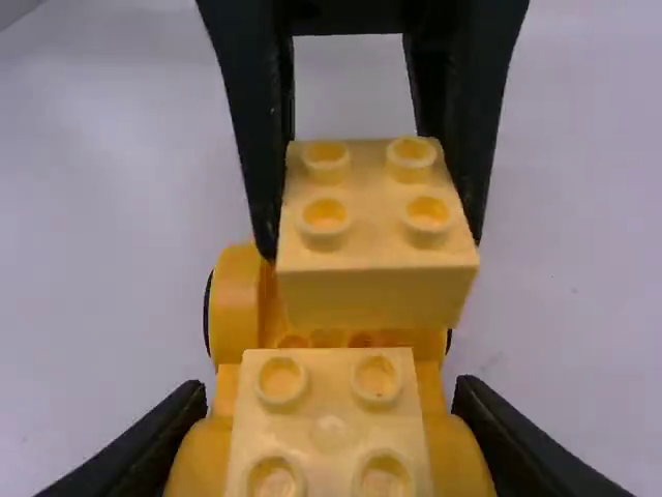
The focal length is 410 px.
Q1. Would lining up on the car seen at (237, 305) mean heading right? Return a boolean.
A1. False

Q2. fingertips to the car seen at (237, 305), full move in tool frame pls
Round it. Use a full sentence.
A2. Using the gripper's own axes, the move from the fingertips to the car seen at (237, 305) is 2 centimetres to the left, 2 centimetres up and 1 centimetre forward.

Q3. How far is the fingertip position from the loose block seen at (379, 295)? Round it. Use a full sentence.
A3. The distance from the fingertips to the loose block seen at (379, 295) is 4 centimetres.

